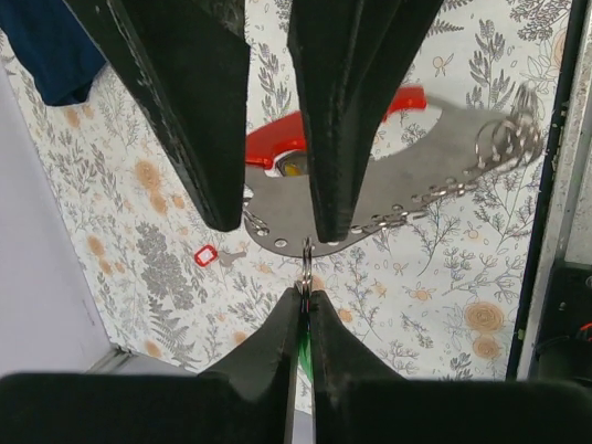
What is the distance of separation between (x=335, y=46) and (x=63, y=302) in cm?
84.7

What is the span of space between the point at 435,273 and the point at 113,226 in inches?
19.33

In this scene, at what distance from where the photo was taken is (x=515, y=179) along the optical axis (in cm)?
36.3

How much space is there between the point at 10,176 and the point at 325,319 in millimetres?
736

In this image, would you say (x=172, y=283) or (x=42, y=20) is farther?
(x=172, y=283)

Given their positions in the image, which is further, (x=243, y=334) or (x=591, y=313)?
(x=243, y=334)

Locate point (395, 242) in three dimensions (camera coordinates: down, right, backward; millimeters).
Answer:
(21, 104, -446)

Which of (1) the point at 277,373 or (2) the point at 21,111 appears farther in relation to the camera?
(2) the point at 21,111

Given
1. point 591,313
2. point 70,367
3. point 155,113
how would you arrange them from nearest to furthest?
point 155,113 < point 591,313 < point 70,367

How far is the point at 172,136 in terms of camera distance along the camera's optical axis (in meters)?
0.100

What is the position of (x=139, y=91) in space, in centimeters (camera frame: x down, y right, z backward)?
(-2.8, -3.4, -9.5)

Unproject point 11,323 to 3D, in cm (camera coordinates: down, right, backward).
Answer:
(16.5, -46.5, -70.4)

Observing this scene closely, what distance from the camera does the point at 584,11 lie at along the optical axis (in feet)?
0.976

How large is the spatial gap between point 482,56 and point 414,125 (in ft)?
0.251

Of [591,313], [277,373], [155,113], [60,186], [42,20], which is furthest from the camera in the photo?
[60,186]

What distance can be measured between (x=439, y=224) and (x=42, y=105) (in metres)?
0.570

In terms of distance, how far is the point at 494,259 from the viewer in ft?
1.318

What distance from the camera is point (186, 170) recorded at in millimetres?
106

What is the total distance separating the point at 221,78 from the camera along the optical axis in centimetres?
10.9

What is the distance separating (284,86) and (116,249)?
0.422 metres

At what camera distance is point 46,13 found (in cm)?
50.7

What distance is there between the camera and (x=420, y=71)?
0.363 metres

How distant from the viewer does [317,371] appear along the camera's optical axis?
0.078m
